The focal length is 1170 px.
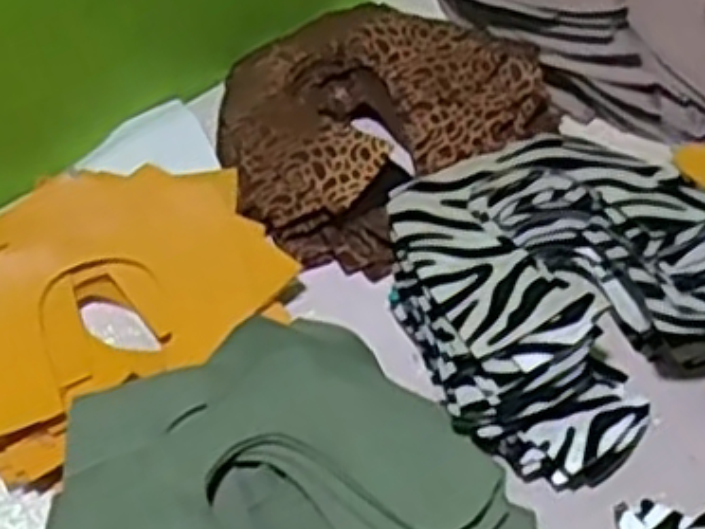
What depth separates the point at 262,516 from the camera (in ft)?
1.683

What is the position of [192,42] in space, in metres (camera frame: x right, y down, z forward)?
(-0.098, -0.136, 0.722)

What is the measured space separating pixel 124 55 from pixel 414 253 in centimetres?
22.3

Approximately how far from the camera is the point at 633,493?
21.52 inches

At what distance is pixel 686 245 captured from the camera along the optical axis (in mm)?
566

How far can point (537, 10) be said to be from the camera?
0.693 meters

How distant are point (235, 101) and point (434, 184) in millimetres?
151

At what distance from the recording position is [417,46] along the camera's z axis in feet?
2.358

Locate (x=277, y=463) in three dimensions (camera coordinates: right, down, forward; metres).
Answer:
(-0.034, 0.090, 0.531)

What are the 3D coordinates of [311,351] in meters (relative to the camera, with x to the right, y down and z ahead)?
(-0.020, 0.043, 0.573)

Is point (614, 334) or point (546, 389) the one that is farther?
point (614, 334)

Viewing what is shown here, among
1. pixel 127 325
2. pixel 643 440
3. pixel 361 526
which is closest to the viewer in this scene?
pixel 361 526

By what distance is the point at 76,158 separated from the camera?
27.12 inches

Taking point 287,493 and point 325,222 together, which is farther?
point 325,222

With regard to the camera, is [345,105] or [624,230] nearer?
[624,230]

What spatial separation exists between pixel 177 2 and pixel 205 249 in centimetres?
16.1

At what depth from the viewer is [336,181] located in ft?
2.136

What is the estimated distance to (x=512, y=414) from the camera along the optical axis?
0.544m

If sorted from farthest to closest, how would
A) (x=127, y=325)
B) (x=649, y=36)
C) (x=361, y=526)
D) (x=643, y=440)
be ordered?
1. (x=649, y=36)
2. (x=127, y=325)
3. (x=643, y=440)
4. (x=361, y=526)

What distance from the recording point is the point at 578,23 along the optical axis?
69.0cm

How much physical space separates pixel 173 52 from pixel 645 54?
28.4 cm

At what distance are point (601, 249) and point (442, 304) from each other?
95 millimetres

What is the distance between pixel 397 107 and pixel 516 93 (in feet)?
0.238
